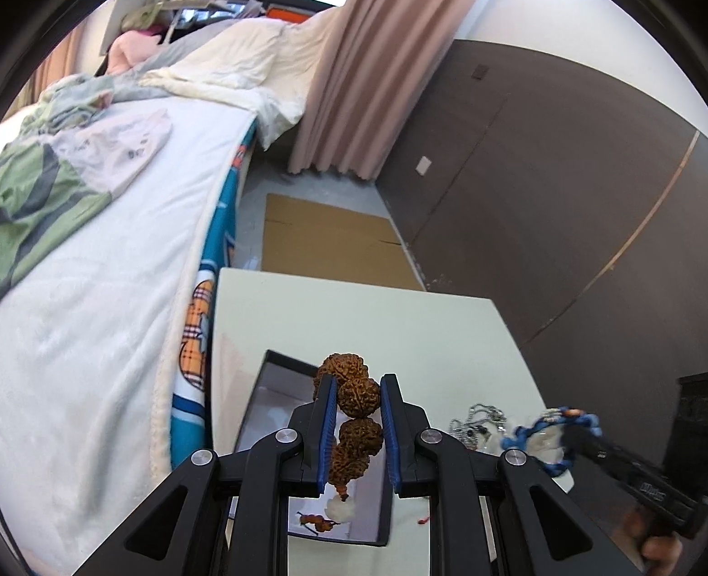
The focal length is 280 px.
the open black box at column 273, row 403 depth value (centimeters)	18.9
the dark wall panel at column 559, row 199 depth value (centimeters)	66.0
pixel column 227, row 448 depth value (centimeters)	17.1
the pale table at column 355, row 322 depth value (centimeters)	31.6
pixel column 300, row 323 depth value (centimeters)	28.5
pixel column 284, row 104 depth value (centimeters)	106.6
